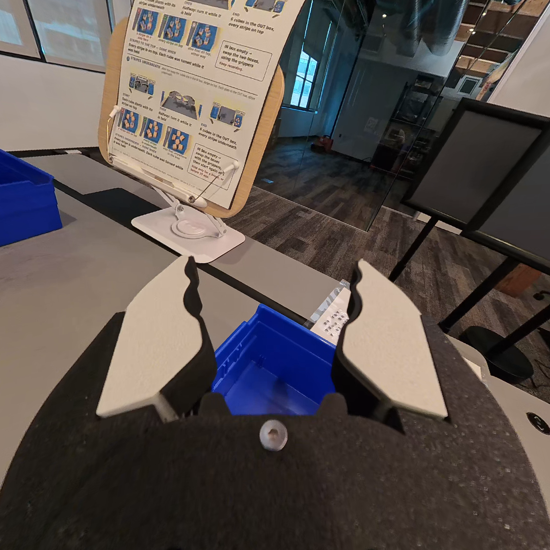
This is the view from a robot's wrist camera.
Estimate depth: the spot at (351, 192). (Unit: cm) Around 385.1 centimeters
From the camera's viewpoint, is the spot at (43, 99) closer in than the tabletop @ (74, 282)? No
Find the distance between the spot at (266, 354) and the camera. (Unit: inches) Around 12.2 inches
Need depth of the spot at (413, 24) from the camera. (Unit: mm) Around 4215 millimeters
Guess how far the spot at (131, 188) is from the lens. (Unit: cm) Around 65.0 centimeters
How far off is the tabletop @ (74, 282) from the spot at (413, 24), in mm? Around 6637 millimeters
